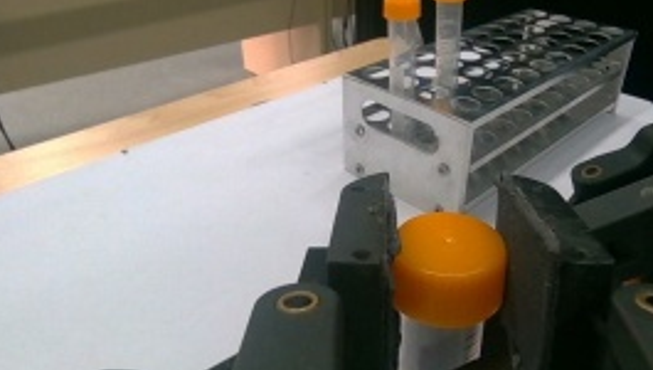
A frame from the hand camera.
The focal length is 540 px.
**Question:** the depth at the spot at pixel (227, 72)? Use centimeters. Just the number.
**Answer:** 242.3

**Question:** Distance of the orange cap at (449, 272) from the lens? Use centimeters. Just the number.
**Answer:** 8.8

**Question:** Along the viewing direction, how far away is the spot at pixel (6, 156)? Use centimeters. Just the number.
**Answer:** 46.8

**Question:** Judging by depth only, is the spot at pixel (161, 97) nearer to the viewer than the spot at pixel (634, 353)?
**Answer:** nope

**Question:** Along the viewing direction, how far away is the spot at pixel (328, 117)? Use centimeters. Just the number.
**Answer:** 47.0

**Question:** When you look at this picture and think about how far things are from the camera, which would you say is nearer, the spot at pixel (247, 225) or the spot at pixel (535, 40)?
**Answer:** spot at pixel (247, 225)

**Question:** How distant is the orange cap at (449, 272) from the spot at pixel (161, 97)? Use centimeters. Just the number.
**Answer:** 226.3

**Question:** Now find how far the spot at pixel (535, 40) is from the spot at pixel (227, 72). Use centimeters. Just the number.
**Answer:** 213.2

